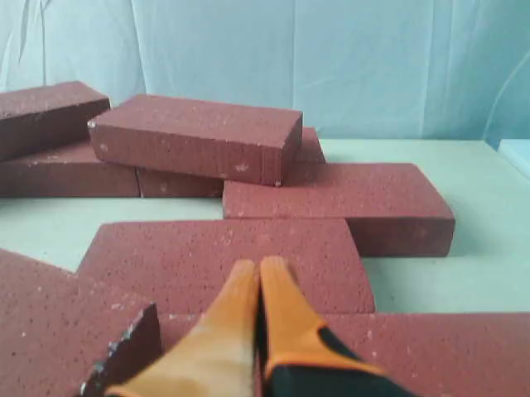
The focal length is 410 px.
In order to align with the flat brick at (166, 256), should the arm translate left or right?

Left.

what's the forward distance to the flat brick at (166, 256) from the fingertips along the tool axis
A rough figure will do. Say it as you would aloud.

Two hundred seven millimetres.

